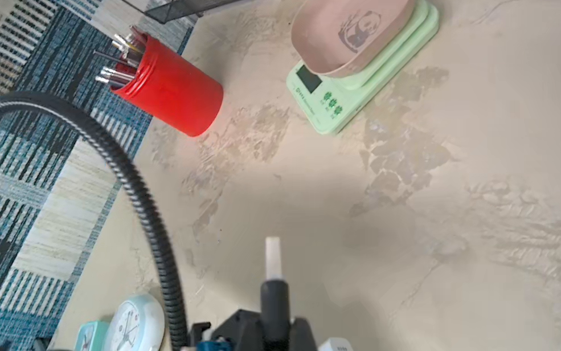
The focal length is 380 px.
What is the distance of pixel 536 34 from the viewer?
0.35 metres

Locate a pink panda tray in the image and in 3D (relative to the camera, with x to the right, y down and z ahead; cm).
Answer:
(353, 12), at (9.2, -19.1, 46.3)

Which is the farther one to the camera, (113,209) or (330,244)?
(113,209)

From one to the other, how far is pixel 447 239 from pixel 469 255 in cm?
2.1

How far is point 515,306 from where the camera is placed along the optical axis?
0.29m

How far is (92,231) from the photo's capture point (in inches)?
33.58

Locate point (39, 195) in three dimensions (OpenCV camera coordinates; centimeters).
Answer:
(-48.0, 3.3, 77.6)

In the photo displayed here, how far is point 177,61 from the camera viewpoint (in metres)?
0.61

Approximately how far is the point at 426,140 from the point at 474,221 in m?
0.09

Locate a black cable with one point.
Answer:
(273,300)

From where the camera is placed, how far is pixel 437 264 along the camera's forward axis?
1.119 ft

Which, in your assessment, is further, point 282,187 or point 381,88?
point 282,187

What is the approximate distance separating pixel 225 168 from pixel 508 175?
384mm

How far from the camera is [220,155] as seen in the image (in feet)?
2.02

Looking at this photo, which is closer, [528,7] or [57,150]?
[528,7]

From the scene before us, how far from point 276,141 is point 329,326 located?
23.8 centimetres

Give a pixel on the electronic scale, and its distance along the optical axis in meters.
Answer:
(356, 86), 0.430 meters

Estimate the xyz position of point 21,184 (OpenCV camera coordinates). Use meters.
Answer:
(-0.503, 0.012, 0.752)

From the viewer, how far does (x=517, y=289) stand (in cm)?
29.7

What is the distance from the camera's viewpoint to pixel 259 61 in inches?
25.20
